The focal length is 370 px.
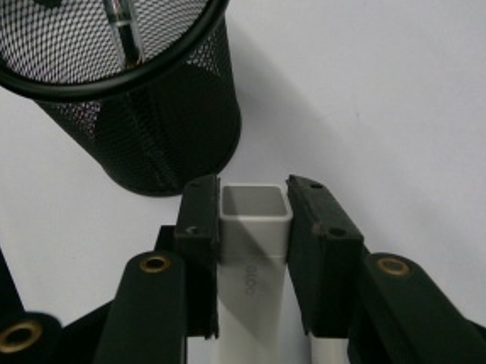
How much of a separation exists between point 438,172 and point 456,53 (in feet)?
0.245

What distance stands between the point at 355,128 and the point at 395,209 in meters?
0.047

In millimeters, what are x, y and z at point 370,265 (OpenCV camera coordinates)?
(24, 16, 72)

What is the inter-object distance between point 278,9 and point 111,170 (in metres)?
0.145

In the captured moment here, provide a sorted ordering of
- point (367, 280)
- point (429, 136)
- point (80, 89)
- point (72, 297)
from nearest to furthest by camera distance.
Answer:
1. point (367, 280)
2. point (80, 89)
3. point (72, 297)
4. point (429, 136)

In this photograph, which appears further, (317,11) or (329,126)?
(317,11)

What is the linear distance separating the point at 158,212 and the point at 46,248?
61mm

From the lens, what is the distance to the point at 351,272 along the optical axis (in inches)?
2.96

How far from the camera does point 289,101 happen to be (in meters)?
0.207

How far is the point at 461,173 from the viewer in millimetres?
187

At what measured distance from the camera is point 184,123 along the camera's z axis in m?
0.144

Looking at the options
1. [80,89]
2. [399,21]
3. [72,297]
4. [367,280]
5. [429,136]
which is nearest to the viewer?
[367,280]

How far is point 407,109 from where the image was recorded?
0.661 ft

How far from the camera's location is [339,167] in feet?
0.629

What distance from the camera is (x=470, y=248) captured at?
0.174 meters

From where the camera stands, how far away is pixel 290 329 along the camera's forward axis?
0.165m

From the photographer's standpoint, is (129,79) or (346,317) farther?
(129,79)

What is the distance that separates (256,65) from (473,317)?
0.164 m

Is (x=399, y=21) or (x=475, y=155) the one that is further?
(x=399, y=21)

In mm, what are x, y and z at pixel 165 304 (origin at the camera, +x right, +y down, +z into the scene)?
(-13, 20, 60)

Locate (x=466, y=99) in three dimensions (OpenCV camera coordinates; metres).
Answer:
(0.117, -0.044, 0.202)

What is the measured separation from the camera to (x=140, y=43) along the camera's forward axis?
149 millimetres

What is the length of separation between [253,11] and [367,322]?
0.210 meters
